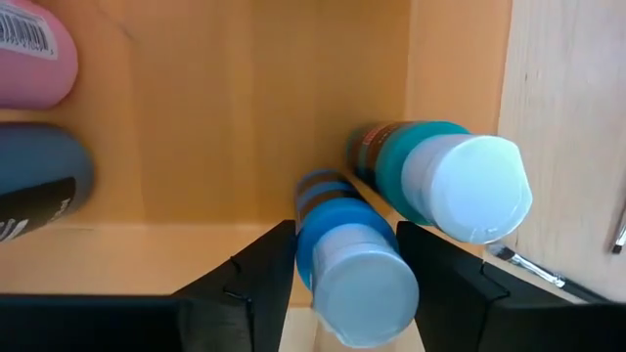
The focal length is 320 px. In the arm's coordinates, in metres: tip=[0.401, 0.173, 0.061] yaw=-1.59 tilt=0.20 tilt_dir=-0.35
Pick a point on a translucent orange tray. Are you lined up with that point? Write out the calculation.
Translucent orange tray: at (226, 117)
Going straight down, the gripper lands at: (345, 234)
Offset right in the picture ≈ -0.052 m
Offset up in the picture ≈ 0.042 m
Picture right, in the arm's axes = (cos(yaw), sin(yaw)) = (cos(-1.59), sin(-1.59)) = (-0.019, -1.000)
Picture up, in the arm's axes = (-sin(yaw), cos(yaw)) = (1.000, -0.019)
Move = offset right · picture right + offset up · picture up = -0.052 · (-0.019, -1.000) + 0.042 · (1.000, -0.019) = (0.043, 0.051) m
New position = tip + move = (0.401, 0.173) + (0.043, 0.051) = (0.444, 0.224) m
Distance to move = √(0.043² + 0.051²) = 0.067 m
Lined up (within 0.02 m)? 0.067 ≥ 0.02, so no
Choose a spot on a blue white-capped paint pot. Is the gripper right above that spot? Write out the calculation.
Blue white-capped paint pot: at (351, 256)
Going straight down, the gripper lands at: (345, 234)
Offset right in the picture ≈ -0.004 m
Offset up in the picture ≈ 0.007 m (measured in the arm's xy plane; from this camera angle, the point appears below the landing spot)
Picture right, in the arm's axes = (cos(yaw), sin(yaw)) = (cos(-1.59), sin(-1.59)) = (-0.019, -1.000)
Picture up, in the arm's axes = (-sin(yaw), cos(yaw)) = (1.000, -0.019)
Move = offset right · picture right + offset up · picture up = -0.004 · (-0.019, -1.000) + 0.007 · (1.000, -0.019) = (0.007, 0.004) m
New position = tip + move = (0.401, 0.173) + (0.007, 0.004) = (0.408, 0.177) m
Distance to move = √(0.007² + 0.004²) = 0.008 m
Lined up (within 0.02 m)? 0.008 < 0.02, so yes
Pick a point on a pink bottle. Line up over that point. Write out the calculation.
Pink bottle: at (29, 59)
Going straight down, the gripper lands at: (345, 234)
Offset right in the picture ≈ -0.119 m
Offset up in the picture ≈ 0.064 m
Picture right, in the arm's axes = (cos(yaw), sin(yaw)) = (cos(-1.59), sin(-1.59)) = (-0.019, -1.000)
Picture up, in the arm's axes = (-sin(yaw), cos(yaw)) = (1.000, -0.019)
Move = offset right · picture right + offset up · picture up = -0.119 · (-0.019, -1.000) + 0.064 · (1.000, -0.019) = (0.066, 0.118) m
New position = tip + move = (0.401, 0.173) + (0.066, 0.118) = (0.467, 0.291) m
Distance to move = √(0.066² + 0.118²) = 0.135 m
Lined up before the move (within 0.02 m)? 0.135 ≥ 0.02, so no
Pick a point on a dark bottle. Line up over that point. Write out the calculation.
Dark bottle: at (39, 191)
Going straight down, the gripper lands at: (345, 234)
Offset right in the picture ≈ -0.117 m
Offset up in the picture ≈ 0.013 m
Picture right, in the arm's axes = (cos(yaw), sin(yaw)) = (cos(-1.59), sin(-1.59)) = (-0.019, -1.000)
Picture up, in the arm's axes = (-sin(yaw), cos(yaw)) = (1.000, -0.019)
Move = offset right · picture right + offset up · picture up = -0.117 · (-0.019, -1.000) + 0.013 · (1.000, -0.019) = (0.015, 0.117) m
New position = tip + move = (0.401, 0.173) + (0.015, 0.117) = (0.416, 0.290) m
Distance to move = √(0.015² + 0.117²) = 0.118 m
Lined up before the move (within 0.02 m)? 0.118 ≥ 0.02, so no
